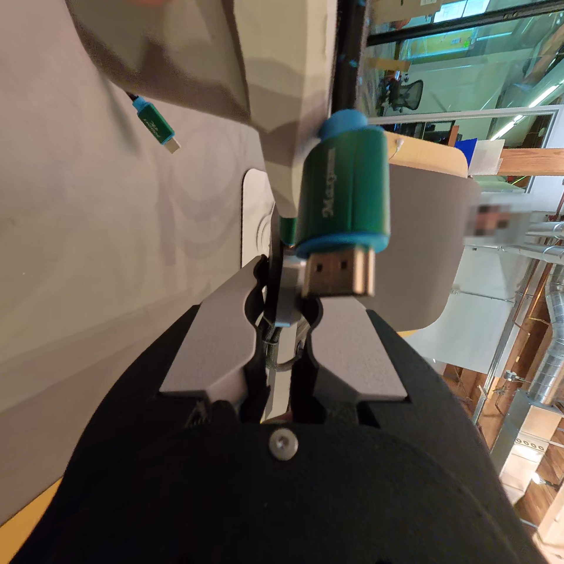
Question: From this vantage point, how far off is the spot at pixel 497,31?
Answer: 3.85 m

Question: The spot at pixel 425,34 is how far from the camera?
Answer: 1.29 m

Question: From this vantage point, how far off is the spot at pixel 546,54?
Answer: 3.52 m

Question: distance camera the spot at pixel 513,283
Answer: 3.73 m

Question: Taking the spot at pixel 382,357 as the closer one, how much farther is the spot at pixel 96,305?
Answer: 0.13 m

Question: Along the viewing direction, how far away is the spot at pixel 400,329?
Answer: 0.46 m

